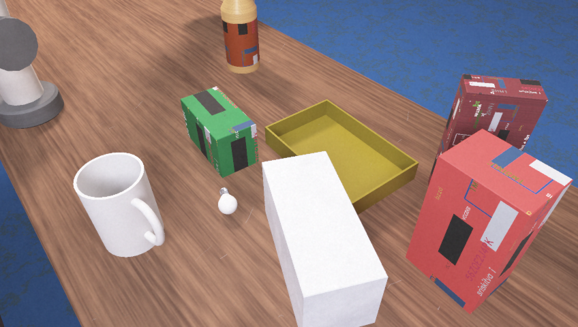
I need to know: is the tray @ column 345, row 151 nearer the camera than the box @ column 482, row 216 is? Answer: no
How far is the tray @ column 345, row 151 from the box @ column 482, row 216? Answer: roughly 0.286 m
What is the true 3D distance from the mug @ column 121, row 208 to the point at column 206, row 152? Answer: roughly 0.192 m
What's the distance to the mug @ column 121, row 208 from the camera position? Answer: roughly 0.442 m
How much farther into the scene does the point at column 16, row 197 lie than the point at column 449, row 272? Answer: roughly 1.105 m
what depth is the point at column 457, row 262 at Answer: roughly 0.420 m
